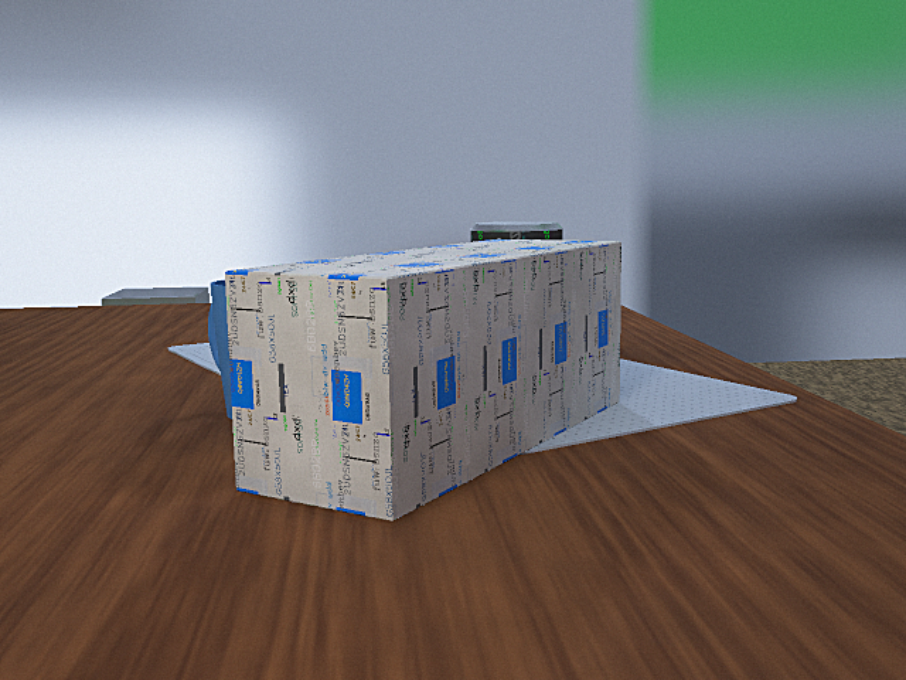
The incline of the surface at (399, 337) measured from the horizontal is 90°.
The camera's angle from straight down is 81°.
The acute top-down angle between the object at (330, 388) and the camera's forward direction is 31°.
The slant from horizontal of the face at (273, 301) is 90°.
